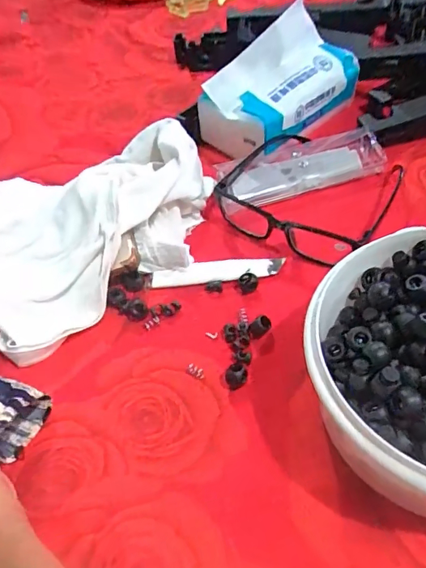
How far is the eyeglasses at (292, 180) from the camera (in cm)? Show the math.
Endpoints: (214, 190), (399, 190)
Physical span ~ 16.4 cm
Span in pixels = 399 - 214 = 185 px
Focal length ~ 450 px
Depth = focal length * physical span / span in pixels = 450 * 16.4 / 185 = 39.9 cm
